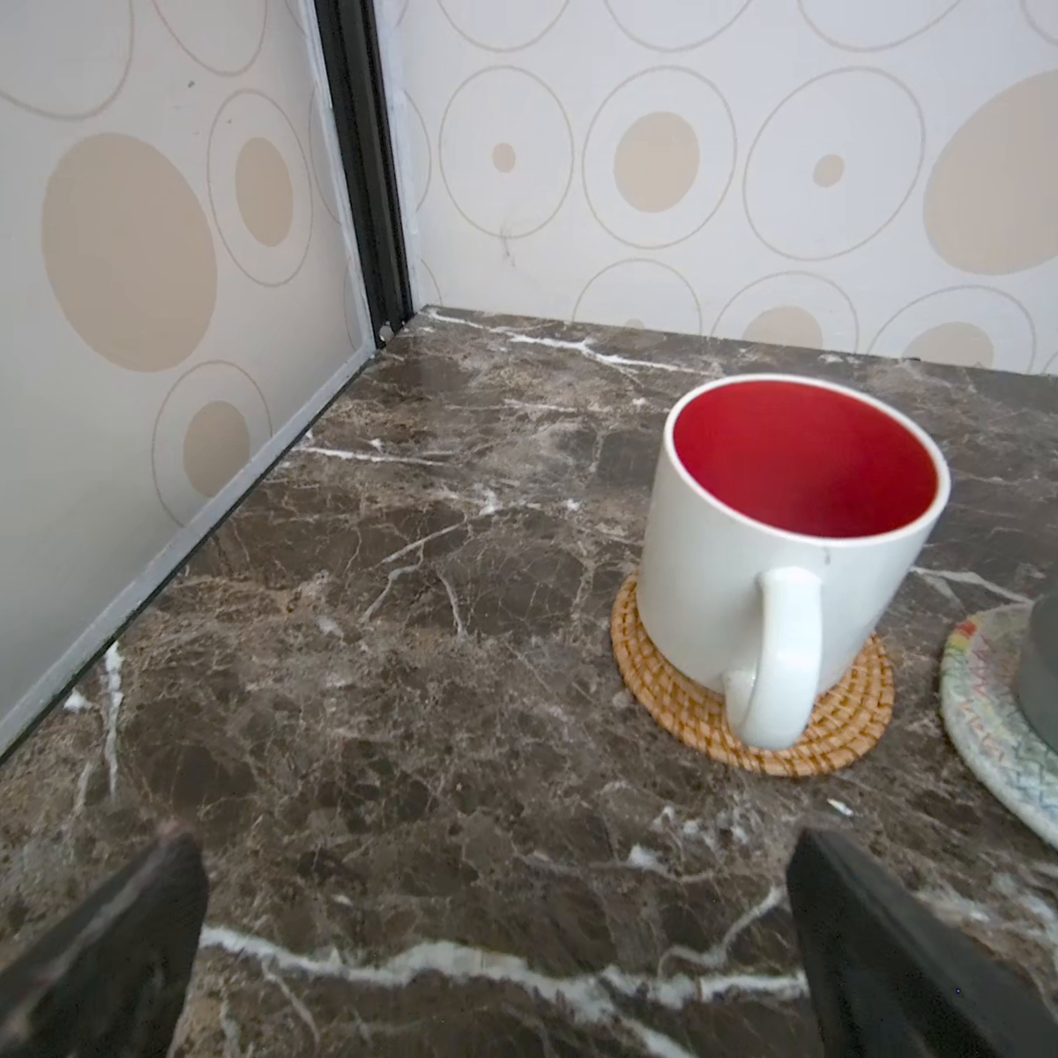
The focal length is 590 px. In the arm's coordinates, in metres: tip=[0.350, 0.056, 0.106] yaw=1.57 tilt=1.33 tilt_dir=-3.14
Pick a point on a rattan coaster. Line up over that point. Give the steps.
Rattan coaster: at (851, 714)
Spot straight below the gripper: (505, 1036)
Gap right in the picture ≈ 0.128 m
Gap up in the picture ≈ 0.083 m
Picture right, in the arm's axes = (cos(yaw), sin(yaw)) = (cos(1.57), sin(1.57)) = (0.001, 1.000)
Picture up, in the arm's axes = (-sin(yaw), cos(yaw)) = (-1.000, 0.001)
Move = gap right · picture right + gap up · picture up = 0.128 · (0.001, 1.000) + 0.083 · (-1.000, 0.001) = (-0.083, 0.128) m
Target = tip + move = (0.350, 0.056) + (-0.083, 0.128) = (0.267, 0.184) m
Distance to move = √((-0.083)² + 0.128²) = 0.153 m
Lined up before moving (within 0.02 m)? 0.153 ≥ 0.02, so no
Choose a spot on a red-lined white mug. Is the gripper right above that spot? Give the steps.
Red-lined white mug: at (798, 501)
Spot straight below the gripper: (505, 1036)
Gap right in the picture ≈ 0.121 m
Gap up in the picture ≈ 0.146 m
Picture right, in the arm's axes = (cos(yaw), sin(yaw)) = (cos(1.57), sin(1.57)) = (0.001, 1.000)
Picture up, in the arm's axes = (-sin(yaw), cos(yaw)) = (-1.000, 0.001)
Move = gap right · picture right + gap up · picture up = 0.121 · (0.001, 1.000) + 0.146 · (-1.000, 0.001) = (-0.146, 0.121) m
Target = tip + move = (0.350, 0.056) + (-0.146, 0.121) = (0.204, 0.177) m
Distance to move = √((-0.146)² + 0.121²) = 0.190 m
Lined up (within 0.02 m)? 0.190 ≥ 0.02, so no
